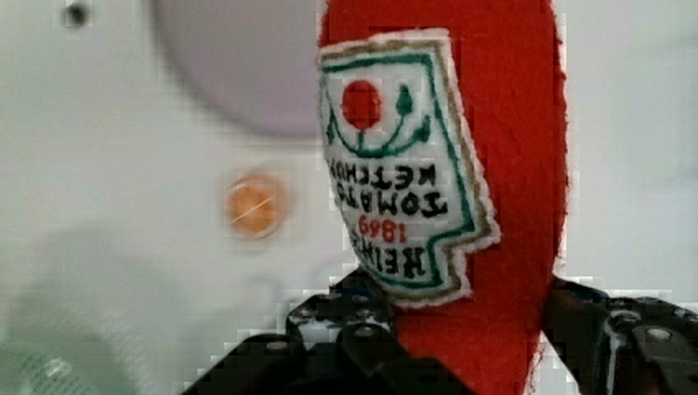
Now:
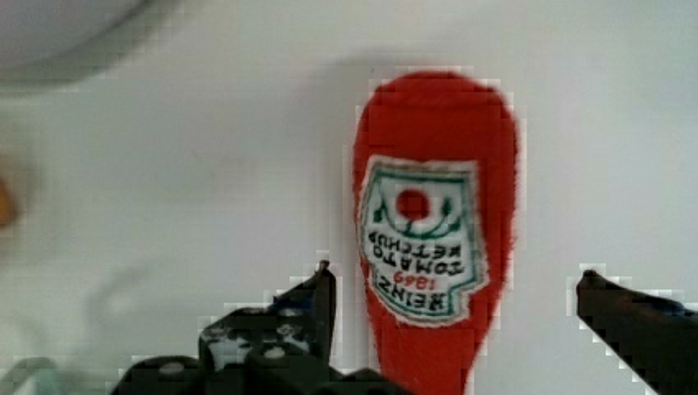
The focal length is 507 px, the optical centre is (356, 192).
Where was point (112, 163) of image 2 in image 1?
[101, 133]
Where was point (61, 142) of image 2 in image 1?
[77, 120]
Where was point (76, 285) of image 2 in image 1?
[83, 191]
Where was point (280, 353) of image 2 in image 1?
on the gripper
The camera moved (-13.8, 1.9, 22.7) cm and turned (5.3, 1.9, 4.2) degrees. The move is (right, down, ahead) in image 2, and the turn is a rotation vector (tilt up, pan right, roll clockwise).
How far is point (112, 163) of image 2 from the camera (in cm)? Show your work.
In image 1: (101, 133)
Lens distortion: small
With the camera's turn undone = (101, 133) rotated by (-5.3, -1.9, -4.2) degrees = (79, 199)
Shift in y = 199 - 163 = 36 px
Pixels from centre = 199 - 192 = 7 px
Depth = (focal length * move down - pixels from centre * move ahead) / shift = (507 * 1.9 - 7 * 22.7) / 36 = (963.3 - 158.9) / 36 = 804.4 / 36 = 22.3 cm
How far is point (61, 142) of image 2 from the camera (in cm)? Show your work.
In image 1: (77, 120)
Lens distortion: small
With the camera's turn undone = (77, 120) rotated by (-5.3, -1.9, -4.2) degrees = (54, 188)
Shift in y = 188 - 142 = 46 px
Pixels from centre = 188 - 192 = -4 px
Depth = (focal length * move down - pixels from centre * move ahead) / shift = (507 * 1.9 - (-4) * 22.7) / 46 = (963.3 - (-90.8)) / 46 = 1054.1 / 46 = 22.9 cm
